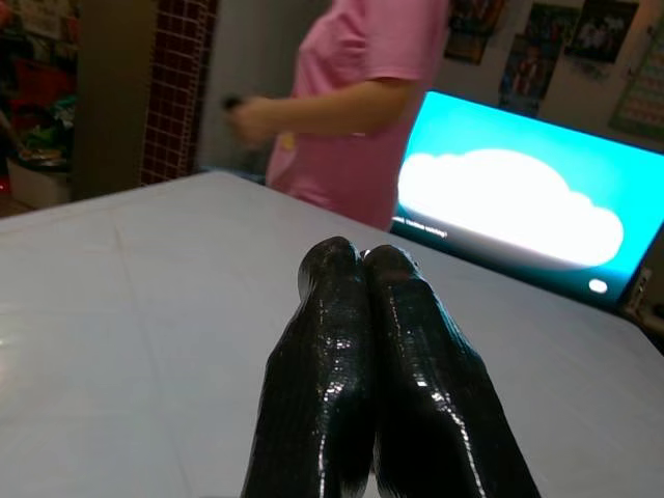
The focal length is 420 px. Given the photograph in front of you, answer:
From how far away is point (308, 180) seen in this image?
0.906 m

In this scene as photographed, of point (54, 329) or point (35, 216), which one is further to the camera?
point (35, 216)

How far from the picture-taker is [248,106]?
82.3 cm

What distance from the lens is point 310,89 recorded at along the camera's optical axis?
883mm

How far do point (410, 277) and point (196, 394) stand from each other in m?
0.256

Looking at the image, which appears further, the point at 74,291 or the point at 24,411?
the point at 74,291

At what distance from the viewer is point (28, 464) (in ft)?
0.716

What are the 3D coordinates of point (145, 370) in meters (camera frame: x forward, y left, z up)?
(0.297, 0.128, -0.090)

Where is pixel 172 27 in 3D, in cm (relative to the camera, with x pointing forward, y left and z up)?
(123.1, 45.1, 62.7)

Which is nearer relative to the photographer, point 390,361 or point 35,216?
point 390,361

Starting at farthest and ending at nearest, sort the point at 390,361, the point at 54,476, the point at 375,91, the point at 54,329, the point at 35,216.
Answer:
the point at 375,91
the point at 35,216
the point at 54,329
the point at 54,476
the point at 390,361

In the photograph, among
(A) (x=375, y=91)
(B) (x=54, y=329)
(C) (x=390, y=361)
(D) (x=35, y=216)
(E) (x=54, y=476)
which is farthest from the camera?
(A) (x=375, y=91)

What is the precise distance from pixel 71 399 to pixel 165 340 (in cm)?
8.1

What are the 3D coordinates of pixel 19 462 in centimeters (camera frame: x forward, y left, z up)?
(21.8, 15.7, -11.2)

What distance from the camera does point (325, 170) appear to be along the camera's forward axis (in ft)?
2.914

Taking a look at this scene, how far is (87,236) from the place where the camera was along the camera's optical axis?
0.452m

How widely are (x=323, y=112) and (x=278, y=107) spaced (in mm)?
87

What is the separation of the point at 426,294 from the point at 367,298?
0.010 meters

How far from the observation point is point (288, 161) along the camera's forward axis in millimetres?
919

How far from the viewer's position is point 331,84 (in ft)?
2.813

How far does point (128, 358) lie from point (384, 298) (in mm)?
287

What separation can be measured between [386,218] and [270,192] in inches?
11.36

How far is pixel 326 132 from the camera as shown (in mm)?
830
